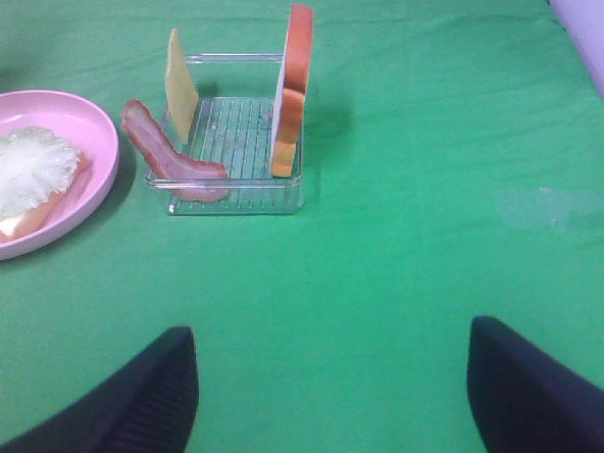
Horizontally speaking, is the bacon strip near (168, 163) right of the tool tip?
no
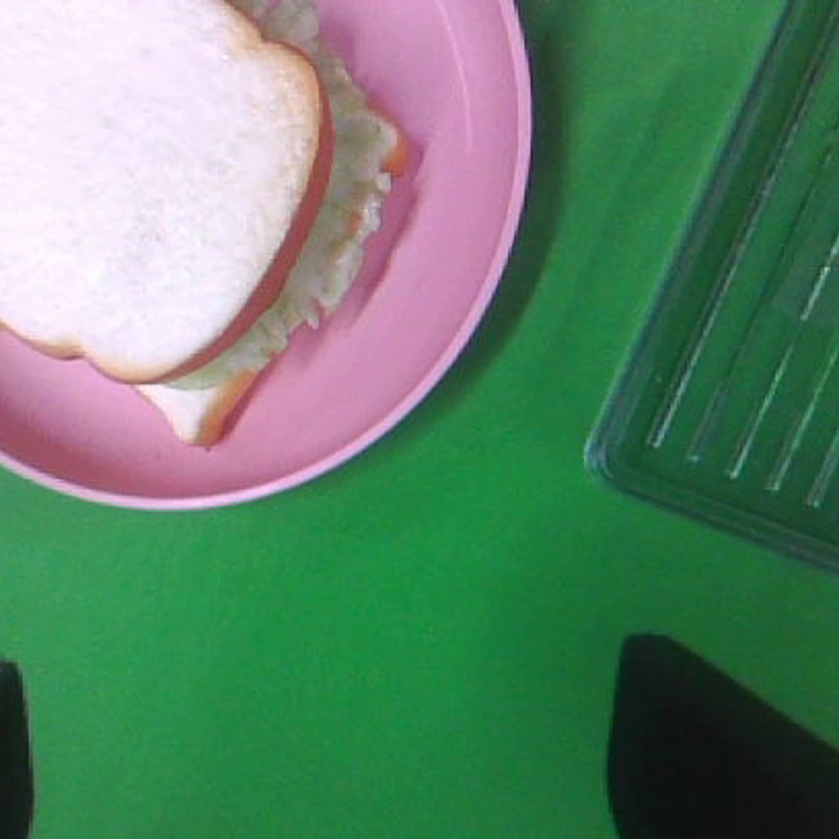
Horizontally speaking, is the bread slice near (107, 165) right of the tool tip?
no
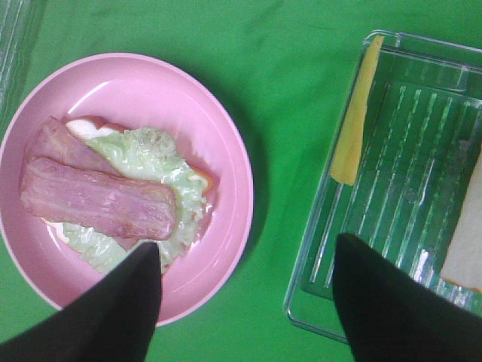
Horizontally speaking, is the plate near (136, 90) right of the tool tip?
no
